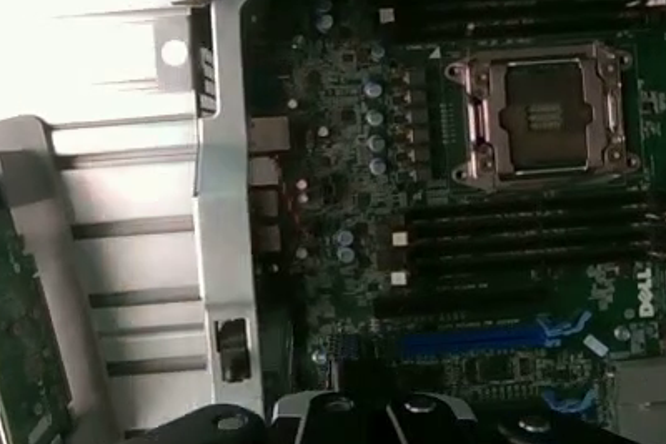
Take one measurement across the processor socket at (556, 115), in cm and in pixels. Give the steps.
Real size ≈ 8.4 cm
Edges: (467, 123), (621, 110)
Size in pixels = √((621 − 467)² + (123 − 110)²) = 155 px
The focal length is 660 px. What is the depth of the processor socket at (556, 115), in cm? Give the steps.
Distance from the camera = focal length × real size / size in pixels = 660 × 8.4 / 155 = 35.8 cm
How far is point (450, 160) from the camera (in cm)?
35.4
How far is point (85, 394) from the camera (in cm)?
36.0
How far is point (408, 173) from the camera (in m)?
0.353
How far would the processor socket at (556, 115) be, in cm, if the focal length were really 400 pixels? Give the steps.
Distance from the camera = focal length × real size / size in pixels = 400 × 8.4 / 155 = 21.7 cm
